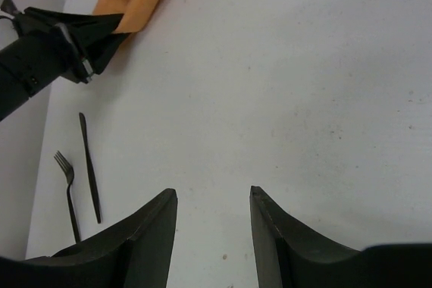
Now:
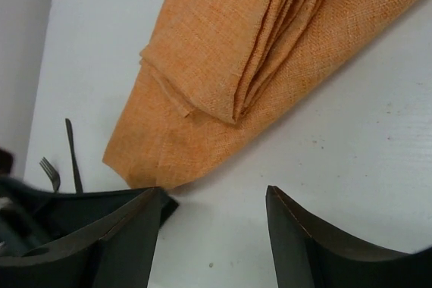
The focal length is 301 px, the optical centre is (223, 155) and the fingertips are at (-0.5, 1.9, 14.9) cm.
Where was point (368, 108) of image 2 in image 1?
[388, 96]
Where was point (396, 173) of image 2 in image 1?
[417, 163]
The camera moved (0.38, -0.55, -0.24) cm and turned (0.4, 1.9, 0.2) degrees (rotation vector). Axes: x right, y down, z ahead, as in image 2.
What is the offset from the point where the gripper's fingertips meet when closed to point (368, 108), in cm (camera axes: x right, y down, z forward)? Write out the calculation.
Same point in image 1: (388, 96)
Lens distortion: small
Corrected for the turn = (388, 96) rotated by (-0.4, -1.9, -0.2) degrees = (375, 99)
Shift in y = 99 - 108 = -9 px, too small to triangulate
Depth: about 19.8 cm
Right of the camera: about 9.7 cm
Down from the camera: about -3.1 cm
Offset = (right, down, depth) - fingertips = (9.7, -3.1, 19.8) - (-0.5, 1.9, 14.9) = (10.2, -5.0, 4.9) cm
Between the fingers? no
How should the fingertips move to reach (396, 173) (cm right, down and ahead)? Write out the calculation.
Same point in image 1: (417, 163)
Lens distortion: small
Corrected for the turn = (417, 163) rotated by (-0.4, -1.9, -0.2) degrees = (403, 164)
Shift in y = 164 - 173 = -9 px, too small to triangulate
Depth: about 18.4 cm
Right of the camera: about 10.7 cm
Down from the camera: about 1.2 cm
Offset = (right, down, depth) - fingertips = (10.7, 1.2, 18.4) - (-0.5, 1.9, 14.9) = (11.2, -0.7, 3.5) cm
Between the fingers? no
